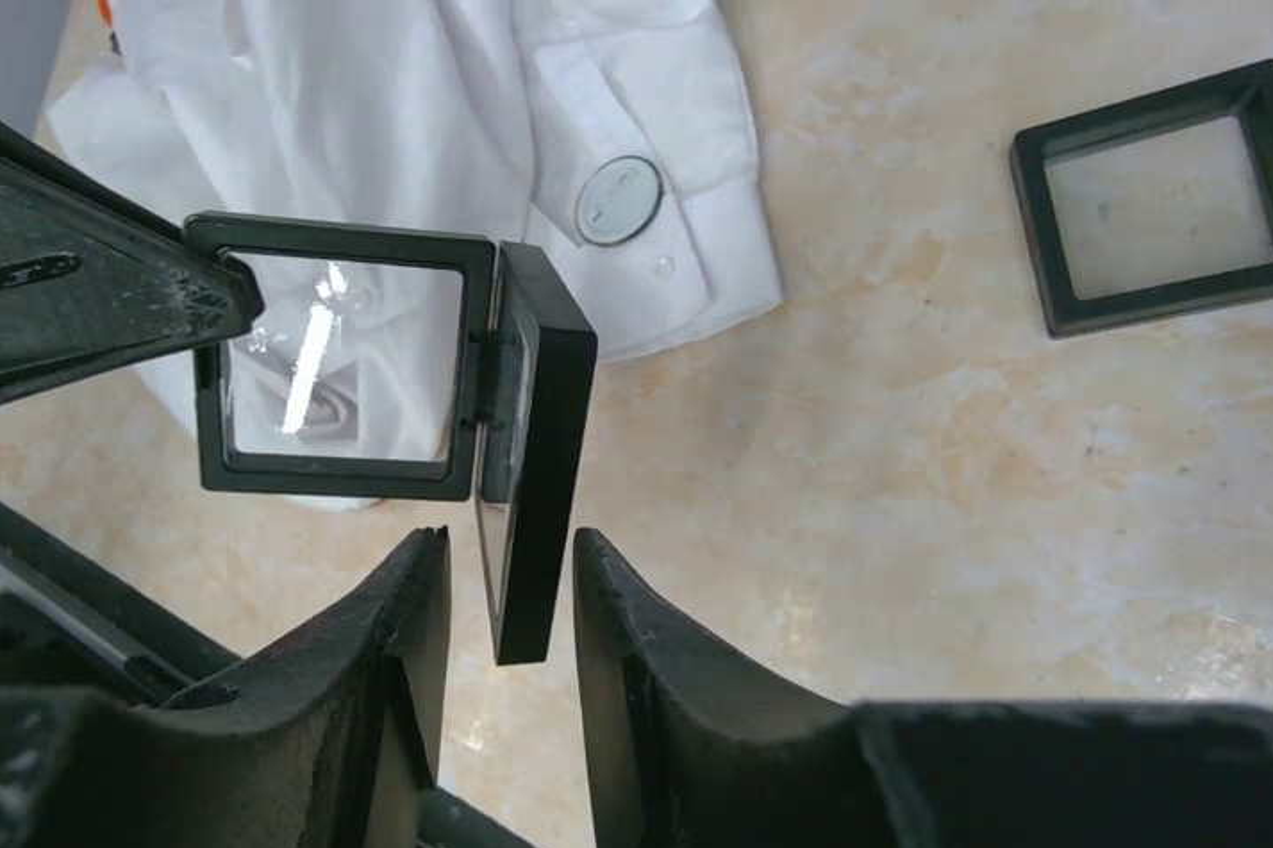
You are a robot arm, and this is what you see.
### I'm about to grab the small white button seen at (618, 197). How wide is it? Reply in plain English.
I'd say 0.042 meters.

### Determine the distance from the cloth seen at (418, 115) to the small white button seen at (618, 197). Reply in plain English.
Somewhere around 0.097 meters.

